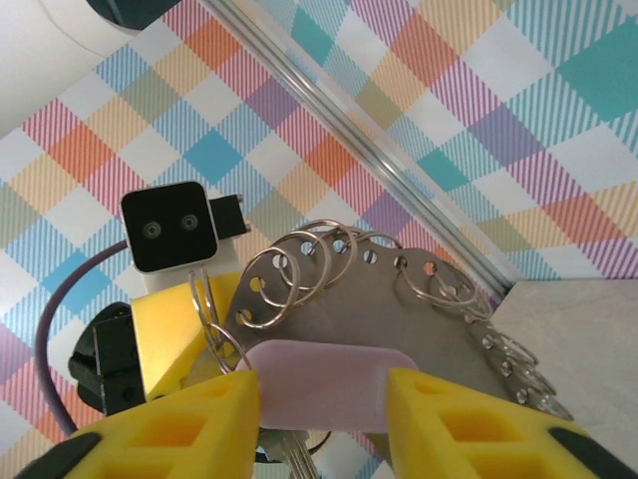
(1) What's the lateral misalignment of the key seen at (284, 446) relative to the jaws (m)? Roughly is fine. Digits only. Count right as positive.
Solution: -0.01
